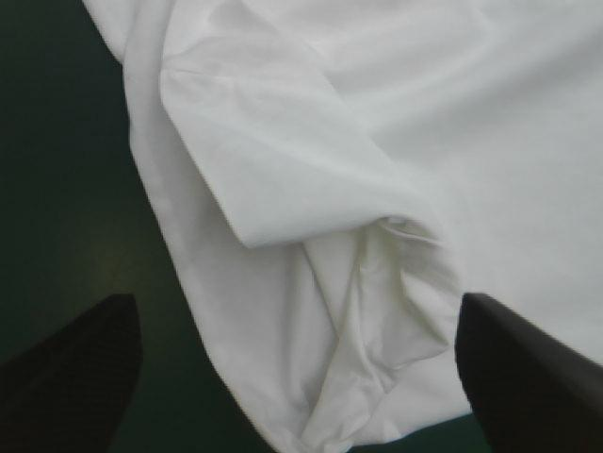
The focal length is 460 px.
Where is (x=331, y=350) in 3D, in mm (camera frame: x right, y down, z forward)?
(18, 78, 247)

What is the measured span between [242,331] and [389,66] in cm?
15.8

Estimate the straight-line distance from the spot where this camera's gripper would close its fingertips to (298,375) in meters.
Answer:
0.142

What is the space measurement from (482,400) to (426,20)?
0.188m

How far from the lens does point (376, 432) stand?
0.261 m

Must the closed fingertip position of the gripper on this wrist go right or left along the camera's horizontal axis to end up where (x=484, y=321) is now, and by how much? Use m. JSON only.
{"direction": "right", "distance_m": 0.040}

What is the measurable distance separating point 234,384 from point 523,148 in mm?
195

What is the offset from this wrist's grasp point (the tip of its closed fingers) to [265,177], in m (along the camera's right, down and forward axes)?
(-0.016, -0.043, 0.096)

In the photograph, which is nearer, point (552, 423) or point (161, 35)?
point (552, 423)

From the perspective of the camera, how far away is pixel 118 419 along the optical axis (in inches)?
4.25

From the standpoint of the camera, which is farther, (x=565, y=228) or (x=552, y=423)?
(x=565, y=228)

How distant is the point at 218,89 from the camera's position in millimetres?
226

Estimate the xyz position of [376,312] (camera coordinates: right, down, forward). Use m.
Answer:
(0.041, 0.056, 0.239)

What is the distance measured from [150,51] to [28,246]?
120 mm

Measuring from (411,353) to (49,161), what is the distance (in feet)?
0.682

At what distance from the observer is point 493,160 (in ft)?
0.800

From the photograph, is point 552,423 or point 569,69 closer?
point 552,423

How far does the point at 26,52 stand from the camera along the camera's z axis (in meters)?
0.233

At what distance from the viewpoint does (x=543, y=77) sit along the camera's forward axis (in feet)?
0.783

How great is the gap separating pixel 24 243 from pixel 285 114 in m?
0.152

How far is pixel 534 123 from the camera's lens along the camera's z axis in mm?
242

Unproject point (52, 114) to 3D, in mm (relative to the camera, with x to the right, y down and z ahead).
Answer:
(-123, -45, 237)

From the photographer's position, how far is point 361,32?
234 millimetres

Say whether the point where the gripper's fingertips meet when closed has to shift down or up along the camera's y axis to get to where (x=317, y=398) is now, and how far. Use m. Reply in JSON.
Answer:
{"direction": "down", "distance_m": 0.070}

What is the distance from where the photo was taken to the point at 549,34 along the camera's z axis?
23.6 cm
